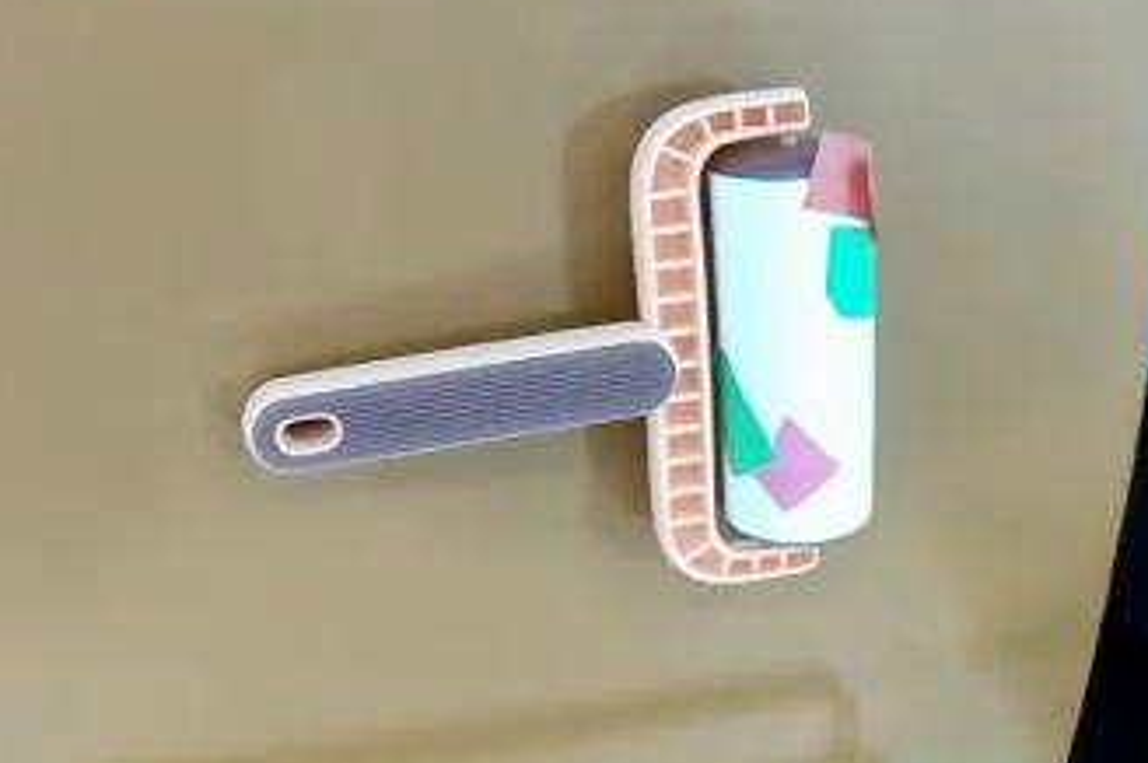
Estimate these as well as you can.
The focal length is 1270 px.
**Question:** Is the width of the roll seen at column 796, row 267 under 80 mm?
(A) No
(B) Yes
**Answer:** B

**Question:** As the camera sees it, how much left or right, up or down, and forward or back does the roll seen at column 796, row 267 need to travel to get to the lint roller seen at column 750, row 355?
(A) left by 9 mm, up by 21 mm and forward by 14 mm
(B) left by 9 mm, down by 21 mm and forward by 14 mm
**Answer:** B

